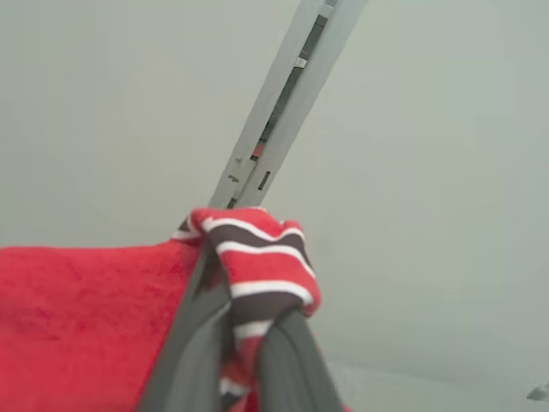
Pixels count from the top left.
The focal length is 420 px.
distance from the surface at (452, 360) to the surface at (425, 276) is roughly 0.28 meters
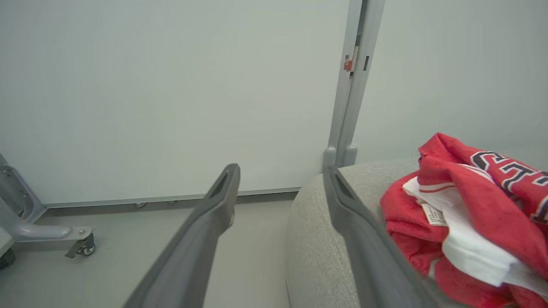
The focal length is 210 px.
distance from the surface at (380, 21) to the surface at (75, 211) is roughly 1.12 meters
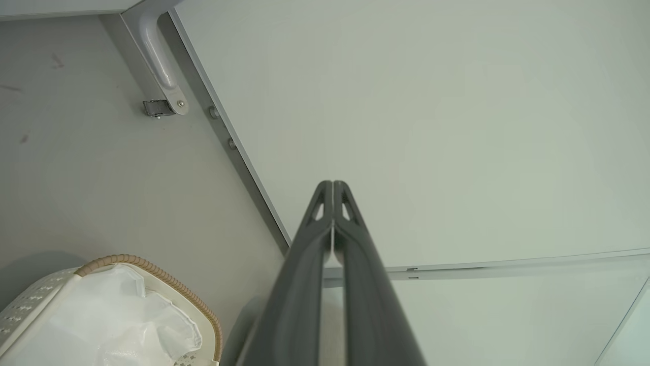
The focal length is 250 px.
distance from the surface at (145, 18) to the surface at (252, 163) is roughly 0.40 meters
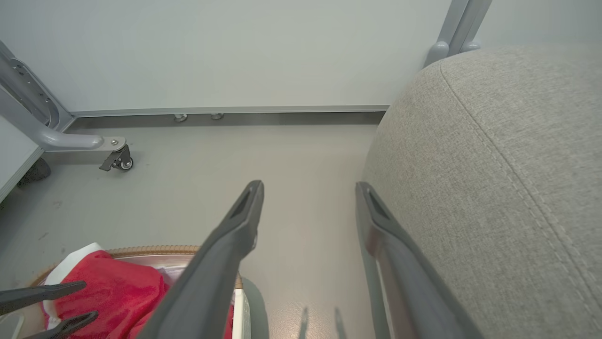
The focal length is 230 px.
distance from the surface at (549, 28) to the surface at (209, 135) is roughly 0.81 meters
